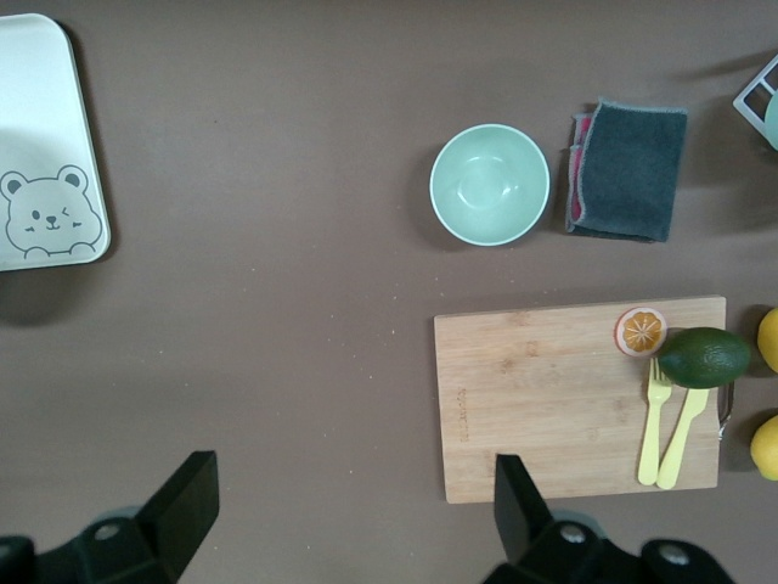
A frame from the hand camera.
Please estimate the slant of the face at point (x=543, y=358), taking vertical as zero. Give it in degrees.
90°
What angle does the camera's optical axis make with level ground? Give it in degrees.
80°
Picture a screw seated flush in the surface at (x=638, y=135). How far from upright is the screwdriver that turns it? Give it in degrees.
5°
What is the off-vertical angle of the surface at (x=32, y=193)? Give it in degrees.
89°
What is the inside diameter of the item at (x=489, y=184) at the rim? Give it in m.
0.110 m
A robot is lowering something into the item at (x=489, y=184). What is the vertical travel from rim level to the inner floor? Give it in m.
0.040 m
